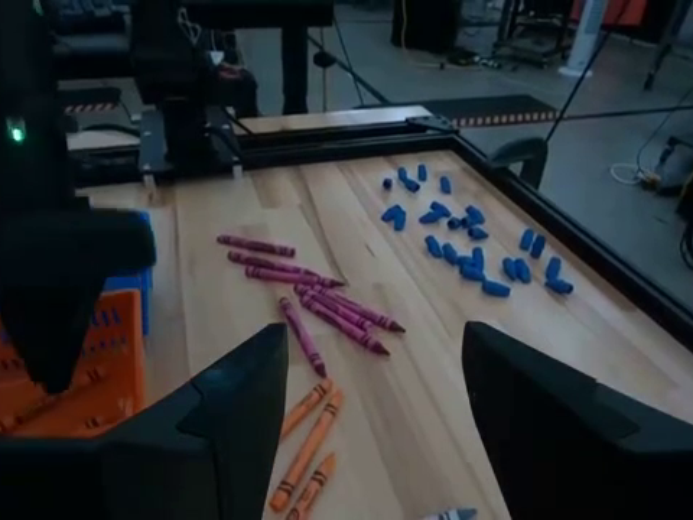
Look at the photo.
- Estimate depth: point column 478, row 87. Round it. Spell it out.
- three hundred sixty centimetres
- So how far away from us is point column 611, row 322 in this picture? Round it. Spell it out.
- forty-one centimetres
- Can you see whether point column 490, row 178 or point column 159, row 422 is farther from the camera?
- point column 490, row 178
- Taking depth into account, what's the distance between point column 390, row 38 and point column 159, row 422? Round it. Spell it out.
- five hundred twenty-nine centimetres
